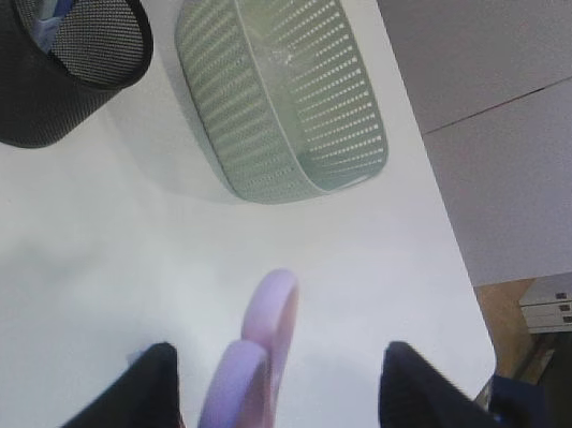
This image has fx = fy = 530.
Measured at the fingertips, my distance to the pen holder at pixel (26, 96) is ten inches.
